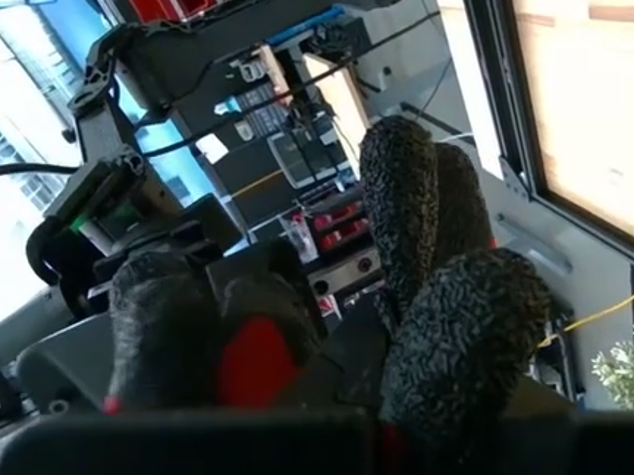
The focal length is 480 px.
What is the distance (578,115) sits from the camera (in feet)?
1.680

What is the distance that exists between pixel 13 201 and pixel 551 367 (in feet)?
13.654

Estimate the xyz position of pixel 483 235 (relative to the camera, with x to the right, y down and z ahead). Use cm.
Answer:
(3.6, 0.0, 10.0)

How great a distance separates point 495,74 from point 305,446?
663mm

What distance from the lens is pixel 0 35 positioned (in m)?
4.082

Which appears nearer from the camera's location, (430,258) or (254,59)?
(430,258)

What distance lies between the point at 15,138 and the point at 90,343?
14.930 ft

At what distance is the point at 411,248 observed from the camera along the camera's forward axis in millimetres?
93

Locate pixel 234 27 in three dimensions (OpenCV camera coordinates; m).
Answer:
(-0.083, -0.214, 0.486)

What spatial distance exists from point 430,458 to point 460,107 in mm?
3041

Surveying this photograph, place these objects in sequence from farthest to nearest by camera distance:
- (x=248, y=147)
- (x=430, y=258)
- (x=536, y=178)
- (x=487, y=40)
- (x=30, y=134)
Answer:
(x=248, y=147) > (x=30, y=134) > (x=536, y=178) > (x=487, y=40) > (x=430, y=258)

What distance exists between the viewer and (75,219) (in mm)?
268

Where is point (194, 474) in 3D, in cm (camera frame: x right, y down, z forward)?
(-0.9, 1.8, 3.7)

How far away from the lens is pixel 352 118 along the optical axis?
2.094 m

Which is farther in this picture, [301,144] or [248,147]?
[248,147]

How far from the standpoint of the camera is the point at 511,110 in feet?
2.027

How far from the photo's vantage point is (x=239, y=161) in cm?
524.8

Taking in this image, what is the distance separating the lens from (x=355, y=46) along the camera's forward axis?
6.682ft

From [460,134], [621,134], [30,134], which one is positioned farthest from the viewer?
[30,134]

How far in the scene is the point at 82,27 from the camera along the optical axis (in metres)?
4.549

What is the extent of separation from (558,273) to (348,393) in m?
2.990

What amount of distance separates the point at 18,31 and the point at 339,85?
366.4cm

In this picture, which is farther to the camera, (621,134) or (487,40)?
(487,40)
